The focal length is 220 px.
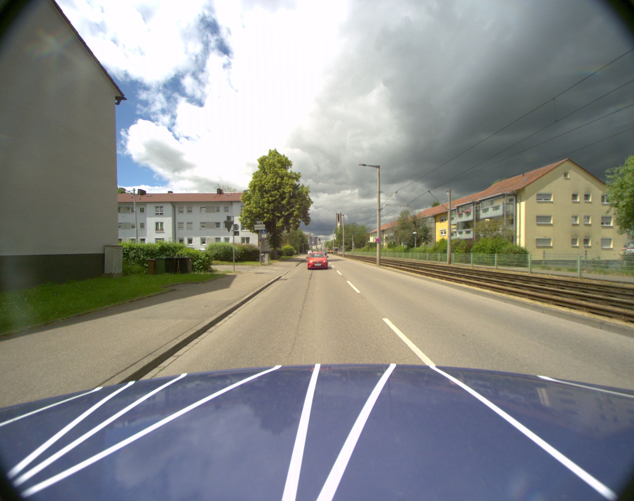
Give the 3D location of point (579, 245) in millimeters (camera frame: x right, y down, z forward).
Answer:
(30782, -844, 26204)

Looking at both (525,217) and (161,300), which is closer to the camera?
(161,300)

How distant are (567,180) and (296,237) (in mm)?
55998

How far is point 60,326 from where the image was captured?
14.8 ft

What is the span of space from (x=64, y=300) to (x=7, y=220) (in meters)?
3.77

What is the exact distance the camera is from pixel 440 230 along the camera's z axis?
43.9 meters

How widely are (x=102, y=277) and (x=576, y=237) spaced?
43.4m

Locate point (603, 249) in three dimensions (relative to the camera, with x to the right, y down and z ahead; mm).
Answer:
(33781, -367, 26380)

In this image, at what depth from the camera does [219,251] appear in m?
21.9

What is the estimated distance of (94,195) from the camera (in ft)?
33.1

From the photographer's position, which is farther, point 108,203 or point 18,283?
point 108,203

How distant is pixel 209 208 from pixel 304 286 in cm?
3250

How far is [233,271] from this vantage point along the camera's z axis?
16.7 metres

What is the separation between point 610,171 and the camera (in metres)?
12.9

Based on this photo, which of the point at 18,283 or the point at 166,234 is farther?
the point at 166,234

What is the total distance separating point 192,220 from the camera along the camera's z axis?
36.7 m

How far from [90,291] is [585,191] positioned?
1745 inches

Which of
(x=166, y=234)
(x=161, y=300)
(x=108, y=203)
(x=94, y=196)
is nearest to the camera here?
(x=161, y=300)

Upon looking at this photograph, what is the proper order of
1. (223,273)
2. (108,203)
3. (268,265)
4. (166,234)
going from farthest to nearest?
(166,234), (268,265), (223,273), (108,203)

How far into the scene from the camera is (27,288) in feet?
25.5

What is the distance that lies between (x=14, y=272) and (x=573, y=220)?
4479 centimetres

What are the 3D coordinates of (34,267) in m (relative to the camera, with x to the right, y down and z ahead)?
(-10.15, 0.52, 7.95)

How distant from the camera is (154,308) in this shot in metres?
6.05
